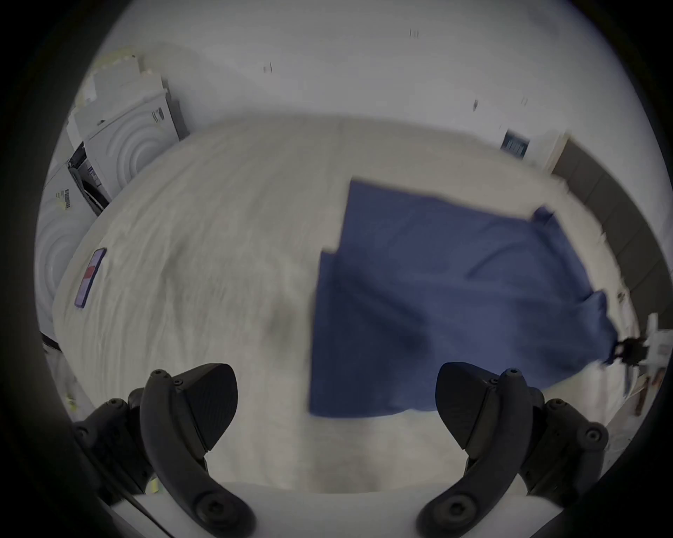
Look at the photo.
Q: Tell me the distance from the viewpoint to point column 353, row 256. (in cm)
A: Point column 353, row 256 sits 23.9 cm from the camera.
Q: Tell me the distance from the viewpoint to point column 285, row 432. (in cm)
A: Point column 285, row 432 sits 13.8 cm from the camera.
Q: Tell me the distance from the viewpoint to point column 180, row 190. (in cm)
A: Point column 180, row 190 sits 33.8 cm from the camera.
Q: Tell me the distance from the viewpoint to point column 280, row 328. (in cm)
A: Point column 280, row 328 sits 19.1 cm from the camera.
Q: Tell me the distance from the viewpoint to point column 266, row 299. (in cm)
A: Point column 266, row 299 sits 20.8 cm from the camera.
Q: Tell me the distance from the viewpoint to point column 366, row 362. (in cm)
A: Point column 366, row 362 sits 17.5 cm from the camera.
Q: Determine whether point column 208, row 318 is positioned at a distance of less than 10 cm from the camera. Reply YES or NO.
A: NO
